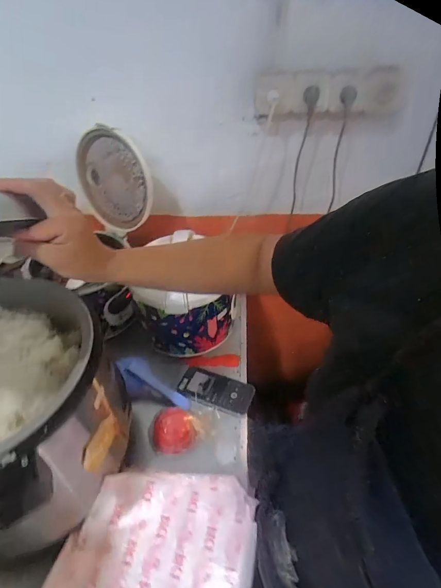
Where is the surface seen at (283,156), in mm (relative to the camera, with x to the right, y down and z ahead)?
(163, -354, 917)

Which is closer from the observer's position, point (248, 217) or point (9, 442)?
point (9, 442)

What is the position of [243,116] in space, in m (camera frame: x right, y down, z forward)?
(0.059, -0.444, 0.890)

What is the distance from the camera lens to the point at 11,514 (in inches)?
16.20

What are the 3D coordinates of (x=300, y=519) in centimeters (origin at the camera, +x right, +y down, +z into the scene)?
(9.5, 26.7, 42.0)

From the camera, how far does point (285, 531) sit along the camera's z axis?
0.418m

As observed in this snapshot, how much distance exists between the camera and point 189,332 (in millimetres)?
816

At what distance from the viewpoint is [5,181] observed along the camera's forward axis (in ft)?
1.279

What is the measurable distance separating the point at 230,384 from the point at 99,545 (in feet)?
1.274

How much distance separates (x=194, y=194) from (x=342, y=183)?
41.8cm

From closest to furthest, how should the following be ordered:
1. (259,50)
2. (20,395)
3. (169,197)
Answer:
1. (20,395)
2. (259,50)
3. (169,197)

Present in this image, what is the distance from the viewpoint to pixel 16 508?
411 mm

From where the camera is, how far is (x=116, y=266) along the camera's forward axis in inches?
18.21

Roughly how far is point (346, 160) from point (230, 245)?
0.590 meters

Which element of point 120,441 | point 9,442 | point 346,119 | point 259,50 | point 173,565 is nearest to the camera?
point 9,442

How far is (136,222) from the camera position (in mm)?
921

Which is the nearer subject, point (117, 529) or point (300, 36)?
point (117, 529)

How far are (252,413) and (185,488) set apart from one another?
21.0cm

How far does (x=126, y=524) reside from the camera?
607 mm

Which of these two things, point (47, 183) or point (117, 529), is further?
point (117, 529)

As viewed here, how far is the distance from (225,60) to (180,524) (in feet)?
2.839

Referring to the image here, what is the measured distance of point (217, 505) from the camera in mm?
619

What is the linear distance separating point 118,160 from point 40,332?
0.484m
